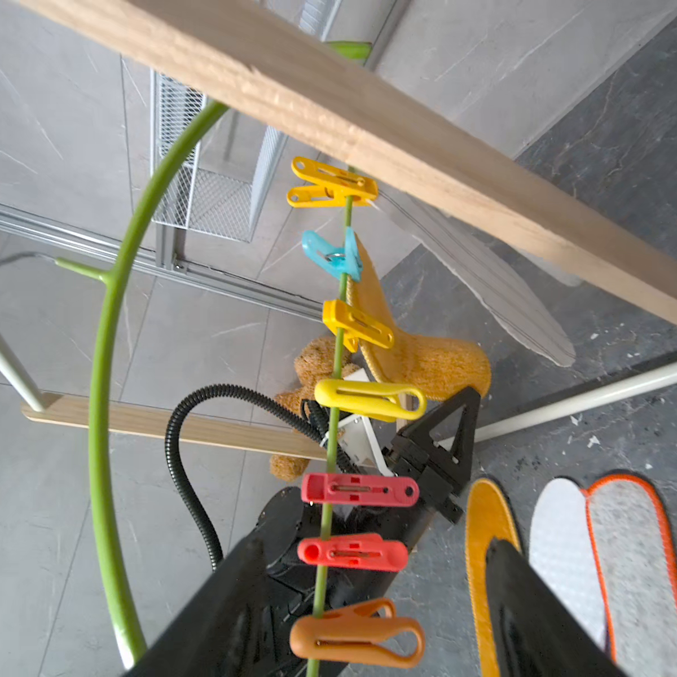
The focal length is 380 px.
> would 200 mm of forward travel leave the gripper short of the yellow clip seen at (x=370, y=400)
No
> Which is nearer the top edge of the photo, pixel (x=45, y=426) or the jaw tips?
Pixel (x=45, y=426)
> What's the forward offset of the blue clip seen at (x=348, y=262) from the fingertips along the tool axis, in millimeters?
173 mm
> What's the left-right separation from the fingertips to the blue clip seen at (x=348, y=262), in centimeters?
Left 2.2 cm
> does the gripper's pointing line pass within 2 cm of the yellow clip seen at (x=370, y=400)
No
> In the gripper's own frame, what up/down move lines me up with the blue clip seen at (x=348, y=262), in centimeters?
Up 2.1 cm
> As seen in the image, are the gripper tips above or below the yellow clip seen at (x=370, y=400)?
Below
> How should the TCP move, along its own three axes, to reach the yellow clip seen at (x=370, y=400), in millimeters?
Left 6 mm, then down 35 mm, then forward 112 mm
